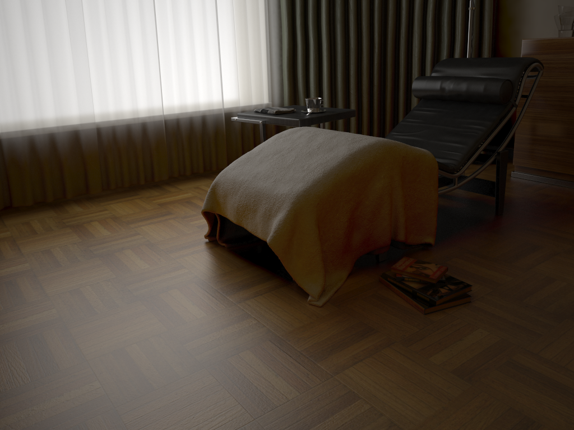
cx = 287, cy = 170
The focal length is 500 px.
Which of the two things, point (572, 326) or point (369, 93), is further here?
point (369, 93)

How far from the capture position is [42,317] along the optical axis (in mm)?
1735

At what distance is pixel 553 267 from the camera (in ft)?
6.48

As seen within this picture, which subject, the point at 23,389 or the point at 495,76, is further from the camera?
the point at 495,76

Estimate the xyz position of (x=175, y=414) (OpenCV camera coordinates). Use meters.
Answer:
(-0.28, 0.61, 1.25)

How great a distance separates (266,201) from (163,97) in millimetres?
1757

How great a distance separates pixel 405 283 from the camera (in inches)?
70.9

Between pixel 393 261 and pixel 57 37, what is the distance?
2274mm

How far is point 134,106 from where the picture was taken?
319 centimetres

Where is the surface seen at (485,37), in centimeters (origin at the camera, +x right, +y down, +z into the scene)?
(141, -95, 351)

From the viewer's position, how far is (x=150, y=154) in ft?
11.0

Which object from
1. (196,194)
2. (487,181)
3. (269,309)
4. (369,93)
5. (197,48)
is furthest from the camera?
(369,93)

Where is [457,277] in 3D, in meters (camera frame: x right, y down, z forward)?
(0.66, 0.42, 1.92)

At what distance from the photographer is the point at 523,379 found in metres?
1.33

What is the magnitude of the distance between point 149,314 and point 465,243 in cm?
140

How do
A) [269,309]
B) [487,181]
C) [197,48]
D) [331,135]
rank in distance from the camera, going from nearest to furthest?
[269,309] < [331,135] < [487,181] < [197,48]

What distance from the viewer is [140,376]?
1.40 meters

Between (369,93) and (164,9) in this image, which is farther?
(369,93)

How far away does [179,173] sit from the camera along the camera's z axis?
351cm

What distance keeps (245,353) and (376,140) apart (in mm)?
990

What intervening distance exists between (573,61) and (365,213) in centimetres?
182

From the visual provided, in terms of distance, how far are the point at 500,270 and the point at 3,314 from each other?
187 centimetres

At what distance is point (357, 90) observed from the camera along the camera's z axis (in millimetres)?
3744
